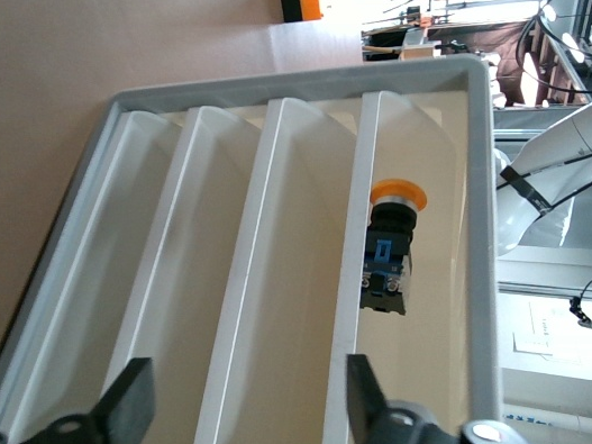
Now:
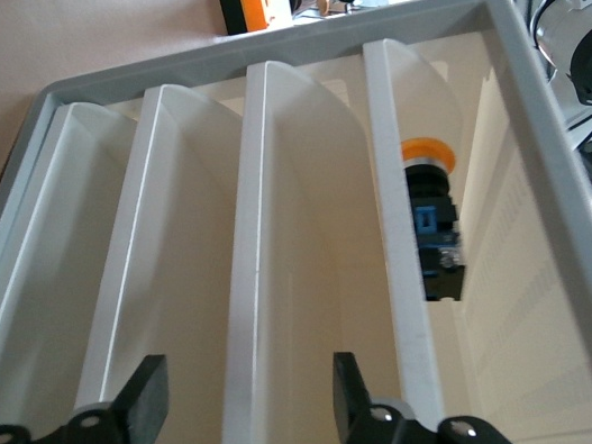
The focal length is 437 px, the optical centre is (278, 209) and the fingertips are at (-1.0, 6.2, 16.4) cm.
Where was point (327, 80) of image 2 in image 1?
[336, 112]
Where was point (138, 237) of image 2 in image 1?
[170, 231]
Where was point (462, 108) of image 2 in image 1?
[455, 146]
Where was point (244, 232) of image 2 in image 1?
[243, 241]
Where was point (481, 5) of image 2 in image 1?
[465, 72]
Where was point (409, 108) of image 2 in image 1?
[399, 147]
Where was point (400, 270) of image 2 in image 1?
[345, 291]
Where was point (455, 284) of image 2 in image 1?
[397, 304]
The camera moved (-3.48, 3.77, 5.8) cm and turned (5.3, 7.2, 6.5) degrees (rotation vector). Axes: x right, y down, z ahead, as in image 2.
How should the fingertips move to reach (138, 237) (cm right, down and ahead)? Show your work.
Match in image 1: (170, 231)
Lens distortion: small
Without the rotation = (170, 231) rotated by (-5.3, -7.2, -6.5) degrees = (114, 290)
Shift in y = 290 - 237 = 53 px
Pixels from centre = 290 - 209 = 81 px
Depth = (focal length · move down - pixels from centre · move ahead) / shift = (437 · 3.77 - 81 · 5.8) / 53 = (1647.49 - 469.8) / 53 = 1177.69 / 53 = 22.2 cm
Right of the camera = (x - centre x) · depth / focal length = (138 - 278) · 22.2 / 437 = -7.1 cm
Down from the camera = (y - centre y) · depth / focal length = (237 - 209) · 22.2 / 437 = 1.4 cm
From the fingertips = (right, down, depth) - fingertips = (-7.1, 1.4, 22.2) - (-1.0, 6.2, 16.4) = (-6.1, -4.8, 5.8) cm
Between the fingers? no
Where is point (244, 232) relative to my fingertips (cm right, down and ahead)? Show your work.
Match in image 1: (243, 241)
Lens distortion: small
Without the rotation = (243, 241) rotated by (-5.3, -7.2, -6.5) degrees = (193, 290)
Shift in y = 290 - 232 = 58 px
Pixels from centre = 290 - 209 = 81 px
Depth = (focal length · move down - pixels from centre · move ahead) / shift = (437 · 3.77 - 81 · 5.8) / 58 = (1647.49 - 469.8) / 58 = 1177.69 / 58 = 20.3 cm
Right of the camera = (x - centre x) · depth / focal length = (244 - 278) · 20.3 / 437 = -1.6 cm
Down from the camera = (y - centre y) · depth / focal length = (232 - 209) · 20.3 / 437 = 1.1 cm
From the fingertips = (right, down, depth) - fingertips = (-1.6, 1.1, 20.3) - (-1.0, 6.2, 16.4) = (-0.6, -5.1, 3.9) cm
Between the fingers? no
